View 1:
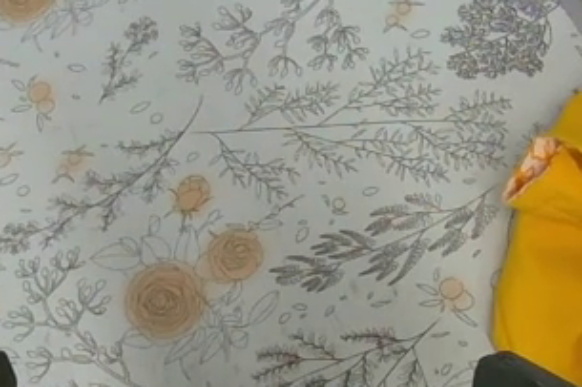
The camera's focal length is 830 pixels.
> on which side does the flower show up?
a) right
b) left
b) left
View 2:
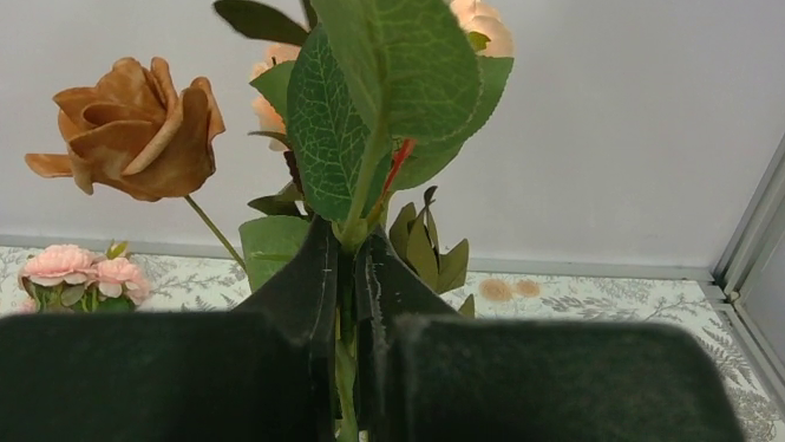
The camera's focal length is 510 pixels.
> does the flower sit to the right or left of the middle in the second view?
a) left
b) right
a) left
